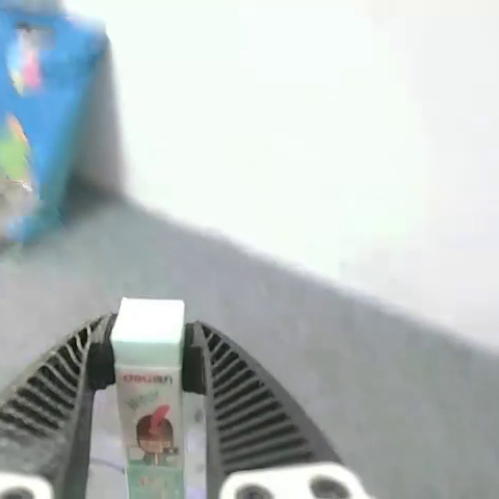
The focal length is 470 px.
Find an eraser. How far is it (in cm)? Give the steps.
Position in the image: (148, 400)
Edge pixels: (117, 398), (182, 398)
Size in the image = 182 - 117 = 65 px
Actual size ~ 1.7 cm
Distance from the camera = focal length * actual size / size in the image = 470 * 1.7 / 65 = 12.3 cm
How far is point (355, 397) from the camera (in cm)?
42.4
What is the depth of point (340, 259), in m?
0.522
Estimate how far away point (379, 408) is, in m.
0.414
